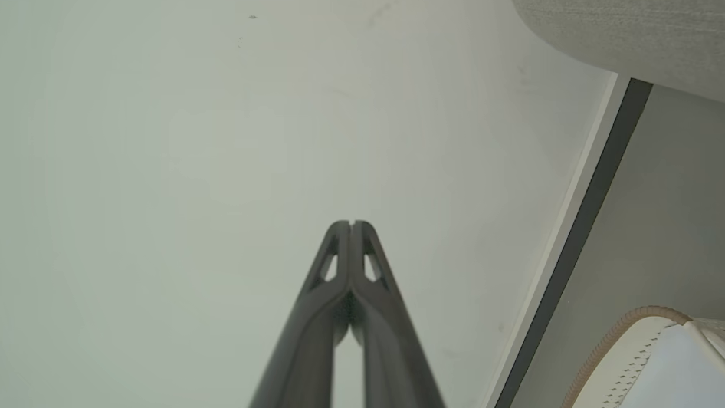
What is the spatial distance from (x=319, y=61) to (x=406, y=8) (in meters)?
0.135

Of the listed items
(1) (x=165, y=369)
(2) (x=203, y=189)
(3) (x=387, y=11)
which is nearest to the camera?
(3) (x=387, y=11)

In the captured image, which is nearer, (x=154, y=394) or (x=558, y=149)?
(x=558, y=149)

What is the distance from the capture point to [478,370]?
804 mm

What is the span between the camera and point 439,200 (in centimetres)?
61.6

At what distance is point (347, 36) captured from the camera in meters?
0.499

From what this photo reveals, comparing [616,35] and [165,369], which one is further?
[165,369]

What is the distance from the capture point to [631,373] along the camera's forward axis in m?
0.438

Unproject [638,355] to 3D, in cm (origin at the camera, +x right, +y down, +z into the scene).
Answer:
(31.9, 17.5, 42.0)

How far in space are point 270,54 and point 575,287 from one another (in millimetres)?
676

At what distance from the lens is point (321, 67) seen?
51.4 centimetres

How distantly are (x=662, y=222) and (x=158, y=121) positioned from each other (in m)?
0.751

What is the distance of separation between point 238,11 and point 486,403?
923mm

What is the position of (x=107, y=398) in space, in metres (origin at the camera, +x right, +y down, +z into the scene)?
(-0.551, 0.420, 0.768)

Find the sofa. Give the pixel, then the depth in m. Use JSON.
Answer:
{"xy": [695, 3], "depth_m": 0.173}

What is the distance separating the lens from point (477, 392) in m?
0.836

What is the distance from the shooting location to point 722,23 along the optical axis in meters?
0.165

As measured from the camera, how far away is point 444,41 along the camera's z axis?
1.674ft
